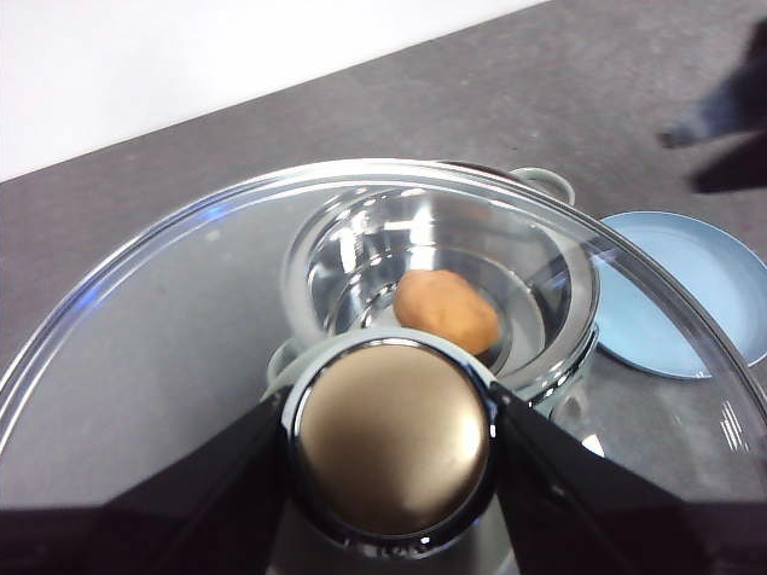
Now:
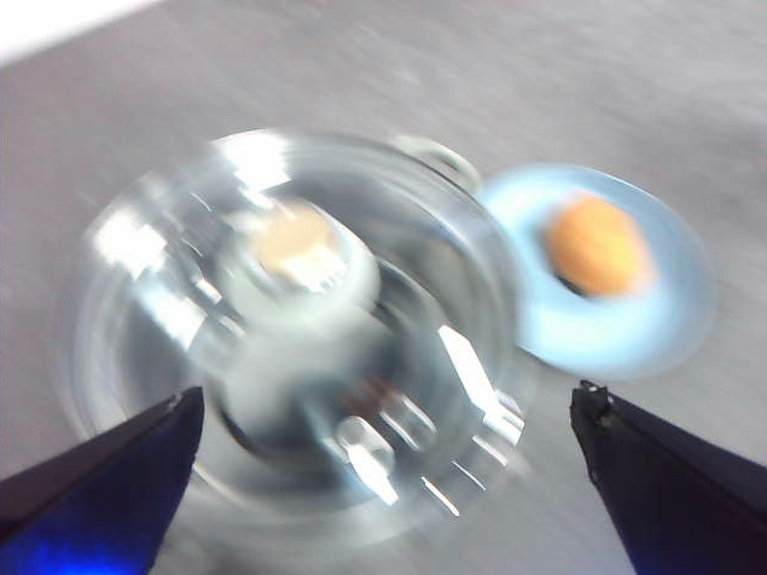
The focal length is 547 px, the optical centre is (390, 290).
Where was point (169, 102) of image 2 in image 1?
[345, 138]
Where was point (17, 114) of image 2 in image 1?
[236, 137]
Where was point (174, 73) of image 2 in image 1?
[351, 119]
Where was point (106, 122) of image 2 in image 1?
[298, 149]
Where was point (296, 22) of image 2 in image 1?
[449, 89]
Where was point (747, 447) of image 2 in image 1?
out of view
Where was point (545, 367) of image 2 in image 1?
[623, 367]
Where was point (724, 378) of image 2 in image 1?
out of view
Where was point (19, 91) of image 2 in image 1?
[240, 122]
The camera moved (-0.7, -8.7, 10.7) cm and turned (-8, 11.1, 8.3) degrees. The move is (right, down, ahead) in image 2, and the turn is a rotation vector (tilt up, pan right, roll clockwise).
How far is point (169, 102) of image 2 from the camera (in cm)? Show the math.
Match in image 1: (345, 138)
Lens distortion: small
Without the rotation = (345, 138) rotated by (8, -11.1, -8.3) degrees = (200, 61)
Parallax in y = 61 - 102 = -41 px
Pixels from centre = 61 - 290 = -229 px
Depth = (focal length × move down - pixels from centre × move ahead) / parallax = (547 × (-8.7) - (-229) × 10.7) / (-41) = (-4758.9 - (-2450.3)) / (-41) = -2308.6 / (-41) = 56.3 cm
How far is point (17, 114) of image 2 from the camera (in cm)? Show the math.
Match in image 1: (236, 137)
Lens distortion: small
Without the rotation = (236, 137) rotated by (8, -11.1, -8.3) degrees = (72, 70)
Parallax in x = 72 - 17 = 55 px
Pixels from centre = 72 - 390 = -318 px
Depth = (focal length × move right - pixels from centre × move ahead) / parallax = (547 × (-0.7) - (-318) × 10.7) / 55 = (-382.9 - (-3402.6)) / 55 = 3019.7 / 55 = 54.9 cm
